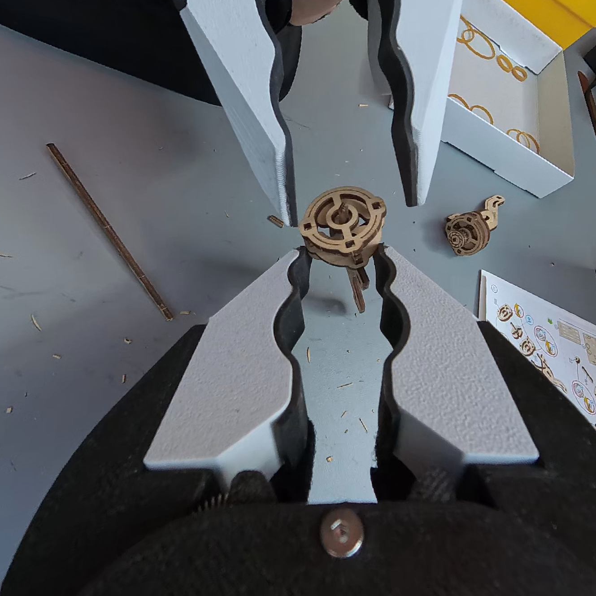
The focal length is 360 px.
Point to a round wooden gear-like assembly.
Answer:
(342, 221)

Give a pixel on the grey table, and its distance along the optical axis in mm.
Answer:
(57, 317), 168 mm

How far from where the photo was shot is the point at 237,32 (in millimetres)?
99

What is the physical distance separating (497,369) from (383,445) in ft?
0.436

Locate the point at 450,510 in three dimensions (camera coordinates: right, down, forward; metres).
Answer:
(0.023, 0.031, 0.051)

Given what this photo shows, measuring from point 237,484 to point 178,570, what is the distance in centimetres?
1.3

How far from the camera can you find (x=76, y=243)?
0.178 m

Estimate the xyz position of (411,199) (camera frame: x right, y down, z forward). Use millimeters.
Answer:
(40, -34, 117)

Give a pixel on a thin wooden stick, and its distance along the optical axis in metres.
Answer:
[108,231], 0.177 metres

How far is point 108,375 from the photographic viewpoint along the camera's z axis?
0.167m

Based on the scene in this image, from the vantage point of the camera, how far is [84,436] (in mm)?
159

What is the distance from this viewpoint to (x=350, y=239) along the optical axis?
124mm

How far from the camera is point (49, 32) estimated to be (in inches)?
7.63

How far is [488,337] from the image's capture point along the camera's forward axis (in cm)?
8.4

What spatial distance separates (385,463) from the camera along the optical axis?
0.190m
